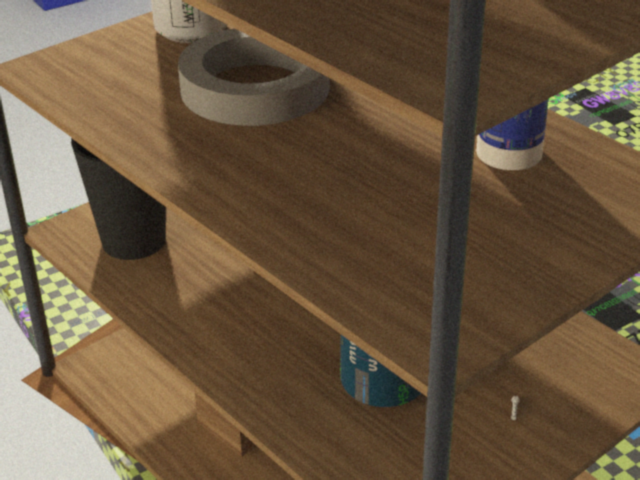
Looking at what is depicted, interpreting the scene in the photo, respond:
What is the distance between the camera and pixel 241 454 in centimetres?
95.1

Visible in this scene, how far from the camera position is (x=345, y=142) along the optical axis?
769 millimetres

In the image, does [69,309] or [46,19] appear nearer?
[69,309]

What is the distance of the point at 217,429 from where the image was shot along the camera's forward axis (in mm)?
964

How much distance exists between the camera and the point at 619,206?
70.2 centimetres

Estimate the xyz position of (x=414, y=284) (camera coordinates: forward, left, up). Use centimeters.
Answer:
(64.1, -5.4, -2.5)

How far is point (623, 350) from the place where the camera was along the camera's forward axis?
824 millimetres

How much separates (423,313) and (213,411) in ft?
1.250

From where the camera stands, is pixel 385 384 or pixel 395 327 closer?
pixel 395 327

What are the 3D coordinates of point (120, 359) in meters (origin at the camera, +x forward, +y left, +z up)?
(1.055, 0.188, -0.113)

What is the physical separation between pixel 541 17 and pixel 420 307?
0.560ft

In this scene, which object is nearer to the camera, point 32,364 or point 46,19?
point 32,364

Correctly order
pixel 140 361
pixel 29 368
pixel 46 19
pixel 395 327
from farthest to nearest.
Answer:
pixel 46 19 > pixel 29 368 > pixel 140 361 > pixel 395 327

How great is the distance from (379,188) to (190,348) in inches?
8.20

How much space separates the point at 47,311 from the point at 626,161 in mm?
625

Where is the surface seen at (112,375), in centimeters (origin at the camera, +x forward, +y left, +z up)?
(103.8, 19.2, -12.6)

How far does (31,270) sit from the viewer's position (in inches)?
38.42

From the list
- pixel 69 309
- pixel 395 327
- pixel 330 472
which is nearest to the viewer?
pixel 395 327

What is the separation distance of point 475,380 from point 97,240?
45.7 centimetres

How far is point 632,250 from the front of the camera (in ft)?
2.179

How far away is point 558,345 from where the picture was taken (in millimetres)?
830

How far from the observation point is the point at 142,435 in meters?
0.975

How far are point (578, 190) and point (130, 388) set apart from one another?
19.15 inches
